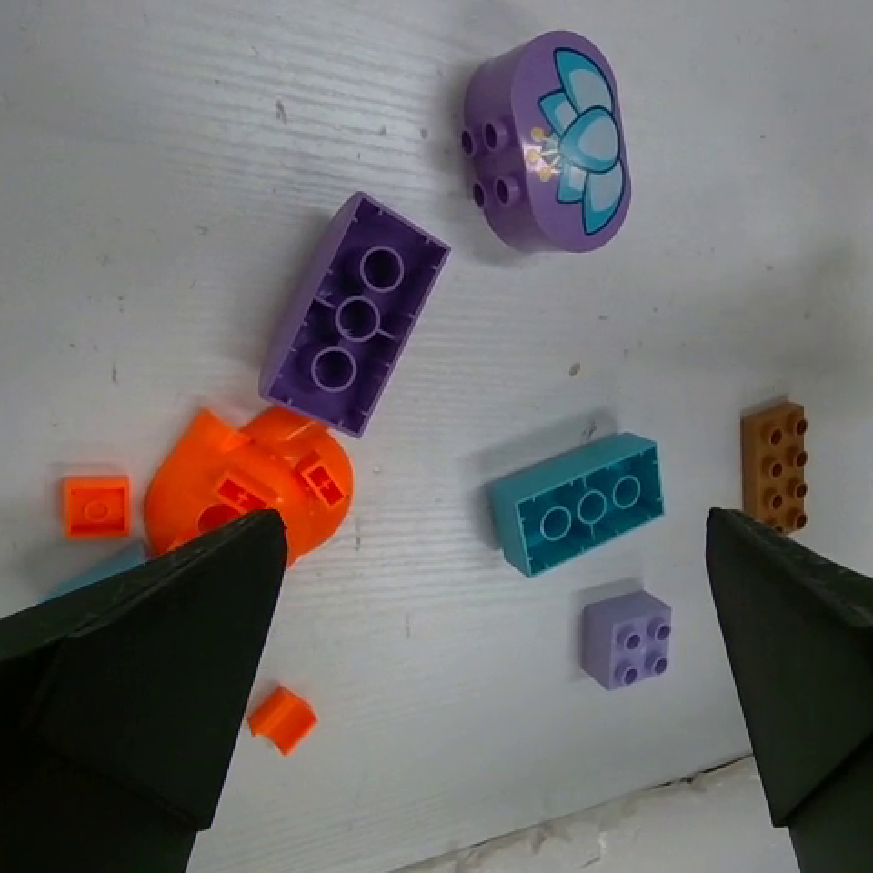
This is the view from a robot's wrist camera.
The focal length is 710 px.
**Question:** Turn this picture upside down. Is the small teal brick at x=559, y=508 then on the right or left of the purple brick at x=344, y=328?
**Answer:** left

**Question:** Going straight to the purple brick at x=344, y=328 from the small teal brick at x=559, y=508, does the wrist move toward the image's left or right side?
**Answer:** left

